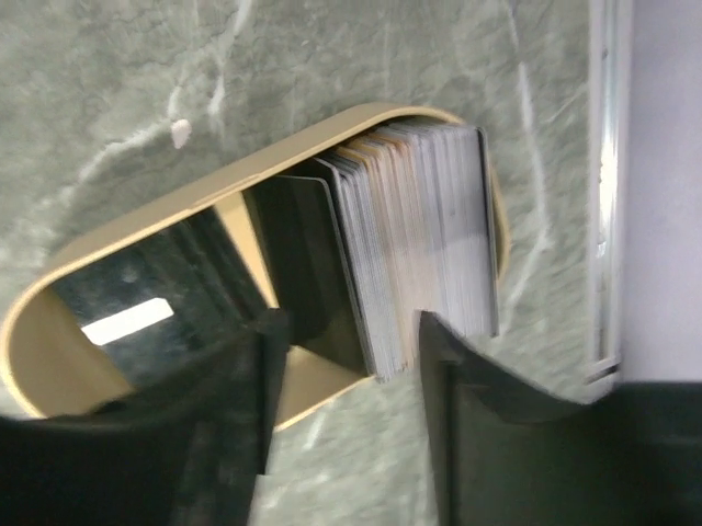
At what distance from the camera does point (x=551, y=226) appear?
A: 0.176 metres
B: 0.119 metres
C: 0.260 metres
C
Say the depth of point (x=204, y=115).
A: 0.188 metres
B: 0.122 metres
A
How much farther from the viewer is point (x=669, y=242) than point (x=202, y=139)?
A: 0.187 metres
B: 0.341 metres
C: 0.625 metres
D: 0.102 metres
D
Depth-wise, how much farther is point (x=601, y=346) than point (x=476, y=465)?
A: 0.387 metres
B: 0.556 metres
C: 0.800 metres
D: 0.269 metres
D
If you stretched a string from point (x=476, y=465) straight to point (x=338, y=422), how long would it be?
A: 0.102 metres
B: 0.429 metres
C: 0.049 metres
D: 0.209 metres
D
